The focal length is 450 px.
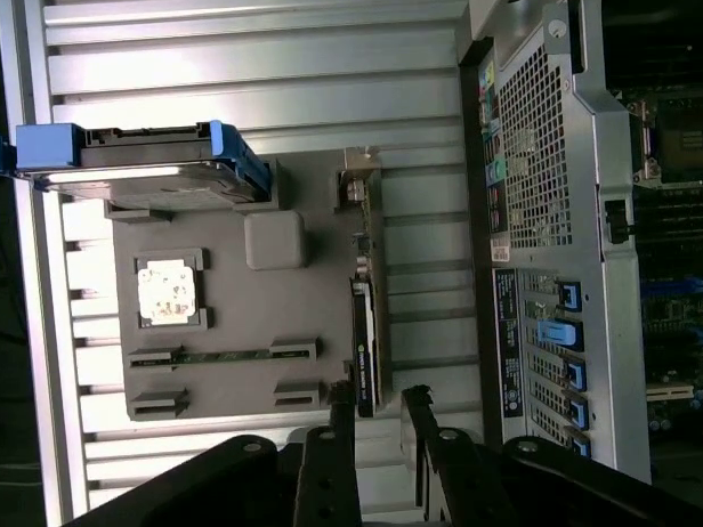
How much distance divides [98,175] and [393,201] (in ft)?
0.72

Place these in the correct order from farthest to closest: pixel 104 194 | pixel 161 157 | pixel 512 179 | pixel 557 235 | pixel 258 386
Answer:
pixel 258 386, pixel 512 179, pixel 104 194, pixel 557 235, pixel 161 157

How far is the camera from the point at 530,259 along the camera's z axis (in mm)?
282

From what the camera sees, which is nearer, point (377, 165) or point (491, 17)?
point (377, 165)

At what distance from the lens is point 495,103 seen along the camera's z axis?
1.045ft

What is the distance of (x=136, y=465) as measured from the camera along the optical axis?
373 mm

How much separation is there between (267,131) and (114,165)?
0.565ft

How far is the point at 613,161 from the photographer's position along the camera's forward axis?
0.20m

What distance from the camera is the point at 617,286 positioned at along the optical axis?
20.2 centimetres

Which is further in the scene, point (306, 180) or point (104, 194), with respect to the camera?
point (306, 180)

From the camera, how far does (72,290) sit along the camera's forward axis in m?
0.37

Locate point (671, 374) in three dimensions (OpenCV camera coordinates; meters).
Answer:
(0.256, 0.089, 0.353)

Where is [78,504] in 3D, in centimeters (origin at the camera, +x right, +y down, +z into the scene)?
(-23.0, 20.3, 37.2)

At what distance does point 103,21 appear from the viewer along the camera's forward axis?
0.37 m

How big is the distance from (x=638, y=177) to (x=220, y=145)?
0.32 m

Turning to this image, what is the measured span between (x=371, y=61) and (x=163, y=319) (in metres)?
0.27

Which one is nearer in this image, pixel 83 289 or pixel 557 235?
pixel 557 235

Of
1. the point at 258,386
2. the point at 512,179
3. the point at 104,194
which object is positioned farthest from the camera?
the point at 258,386

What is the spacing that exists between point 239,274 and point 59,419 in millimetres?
196

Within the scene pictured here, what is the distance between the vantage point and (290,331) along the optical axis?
36.4cm

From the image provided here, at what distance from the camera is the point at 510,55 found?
11.55 inches

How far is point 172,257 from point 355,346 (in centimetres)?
16.3

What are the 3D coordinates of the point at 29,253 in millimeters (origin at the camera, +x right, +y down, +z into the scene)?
(-264, -8, 365)
